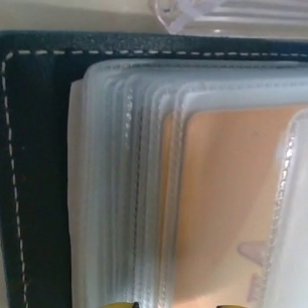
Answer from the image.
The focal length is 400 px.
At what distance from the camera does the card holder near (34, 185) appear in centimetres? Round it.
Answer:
8 centimeters.
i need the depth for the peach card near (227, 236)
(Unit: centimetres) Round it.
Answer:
9 centimeters.
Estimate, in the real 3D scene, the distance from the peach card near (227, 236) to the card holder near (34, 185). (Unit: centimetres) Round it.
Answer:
5 centimeters.
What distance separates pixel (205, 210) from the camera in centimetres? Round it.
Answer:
9 centimeters.
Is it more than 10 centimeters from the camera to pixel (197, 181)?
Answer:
No.
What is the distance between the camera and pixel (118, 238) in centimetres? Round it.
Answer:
9 centimeters.
